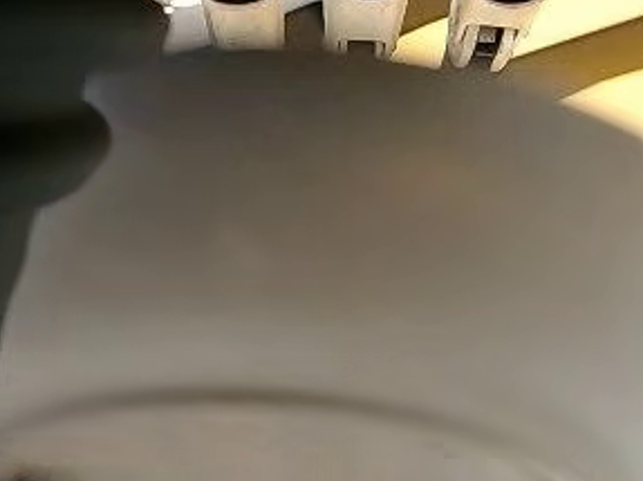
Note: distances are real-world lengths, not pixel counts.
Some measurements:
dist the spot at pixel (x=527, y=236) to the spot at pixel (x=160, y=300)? Looks like 6.2 centimeters.
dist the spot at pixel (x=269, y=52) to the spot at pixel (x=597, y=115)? Looks like 5.4 centimeters.
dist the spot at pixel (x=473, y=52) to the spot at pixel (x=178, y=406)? Looks like 9.3 centimeters.
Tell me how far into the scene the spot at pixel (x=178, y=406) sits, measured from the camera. I'd say 13.6 centimeters.
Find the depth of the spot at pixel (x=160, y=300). It's 11.9 centimeters away.
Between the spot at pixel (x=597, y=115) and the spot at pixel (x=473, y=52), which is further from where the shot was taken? The spot at pixel (x=473, y=52).
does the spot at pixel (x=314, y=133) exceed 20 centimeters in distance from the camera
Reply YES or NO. NO
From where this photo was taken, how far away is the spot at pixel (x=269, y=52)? Around 11.3 centimeters.
